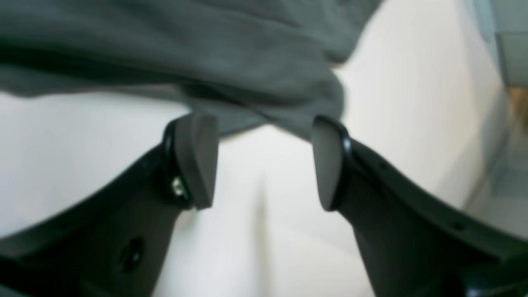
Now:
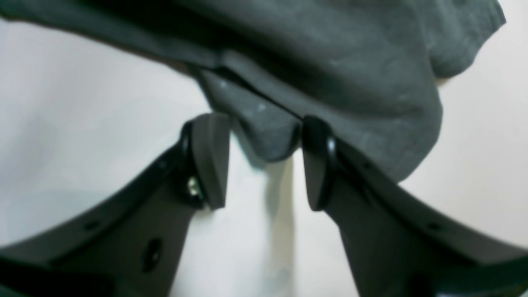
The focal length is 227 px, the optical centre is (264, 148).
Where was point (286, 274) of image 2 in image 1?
hidden
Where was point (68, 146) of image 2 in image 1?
out of view
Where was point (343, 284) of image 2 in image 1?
[217, 224]
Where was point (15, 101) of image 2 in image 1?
out of view
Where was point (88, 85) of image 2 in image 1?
out of view
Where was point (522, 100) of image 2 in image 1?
[358, 53]
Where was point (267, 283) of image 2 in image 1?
hidden
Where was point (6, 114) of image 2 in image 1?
out of view
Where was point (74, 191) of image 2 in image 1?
out of view
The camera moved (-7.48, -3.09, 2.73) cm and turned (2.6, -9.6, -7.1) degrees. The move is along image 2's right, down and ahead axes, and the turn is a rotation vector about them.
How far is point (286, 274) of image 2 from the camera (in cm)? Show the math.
In image 1: hidden, so can't triangulate
Depth by eye ~ 15.1 cm
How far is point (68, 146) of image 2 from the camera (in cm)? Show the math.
In image 1: out of view, so can't triangulate
Depth by eye ~ 10.5 cm
